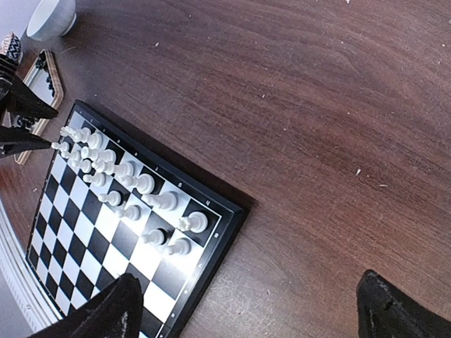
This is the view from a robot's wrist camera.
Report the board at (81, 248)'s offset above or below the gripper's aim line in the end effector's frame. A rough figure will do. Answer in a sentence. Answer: The gripper's vertical error to the board at (81, 248), expressed in its own frame, is 12 cm down.
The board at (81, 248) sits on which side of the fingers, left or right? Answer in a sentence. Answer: From the hand's current position, the board at (81, 248) is to the left.
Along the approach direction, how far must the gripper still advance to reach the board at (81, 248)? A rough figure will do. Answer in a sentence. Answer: For the fingertips to be even with the board at (81, 248), the arm must advance 13 cm.
